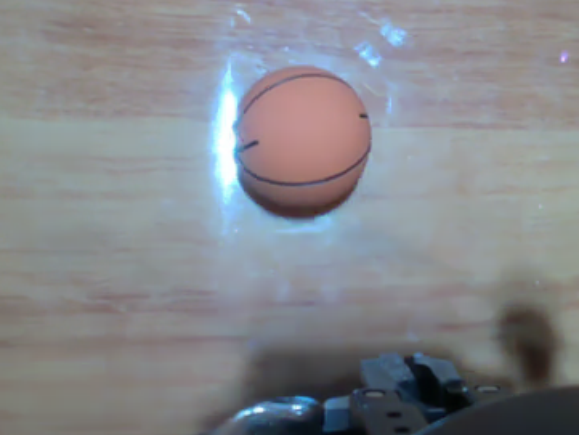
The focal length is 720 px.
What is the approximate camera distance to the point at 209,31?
330 mm

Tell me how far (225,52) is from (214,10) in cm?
2.0

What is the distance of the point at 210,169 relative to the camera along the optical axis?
326 mm

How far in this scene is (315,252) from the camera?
0.327 meters

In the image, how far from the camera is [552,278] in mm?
333

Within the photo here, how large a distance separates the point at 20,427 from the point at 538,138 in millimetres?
265

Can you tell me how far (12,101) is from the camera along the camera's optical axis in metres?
0.322

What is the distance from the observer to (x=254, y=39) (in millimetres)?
331

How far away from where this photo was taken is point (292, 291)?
325 millimetres

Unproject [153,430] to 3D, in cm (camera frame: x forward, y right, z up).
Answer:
(31.8, -6.0, -9.3)

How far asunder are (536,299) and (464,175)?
65 mm

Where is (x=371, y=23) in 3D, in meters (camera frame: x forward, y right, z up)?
(0.335, 0.038, 0.089)

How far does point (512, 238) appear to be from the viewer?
1.093 ft

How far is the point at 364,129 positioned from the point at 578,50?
0.414 feet

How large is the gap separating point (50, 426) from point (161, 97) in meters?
0.152

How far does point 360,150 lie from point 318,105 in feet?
0.077

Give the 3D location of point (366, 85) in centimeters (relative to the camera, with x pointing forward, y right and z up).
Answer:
(33.3, 3.5, 6.0)

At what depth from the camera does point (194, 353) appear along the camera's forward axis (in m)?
0.321
